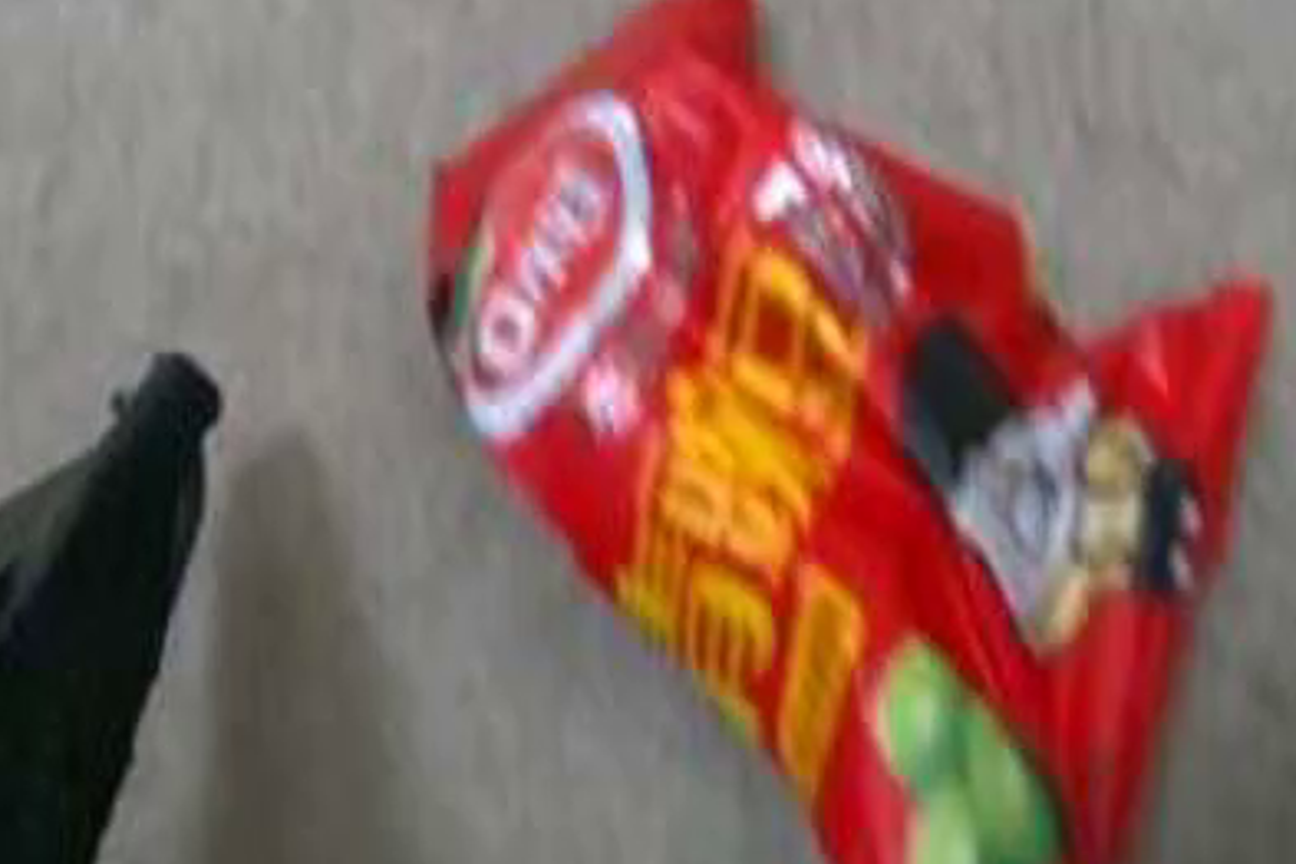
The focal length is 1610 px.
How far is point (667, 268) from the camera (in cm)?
11.7
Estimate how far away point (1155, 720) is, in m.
0.114
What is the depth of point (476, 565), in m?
0.129
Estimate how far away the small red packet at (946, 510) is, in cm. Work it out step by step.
Real size ~ 4.8 cm
Endpoints: (699, 679), (1264, 296)
Apparent size = sqrt((1264 - 699)**2 + (679 - 296)**2) = 683 px
Distance from the camera = focal length * real size / apparent size = 1610 * 4.8 / 683 = 11.3 cm
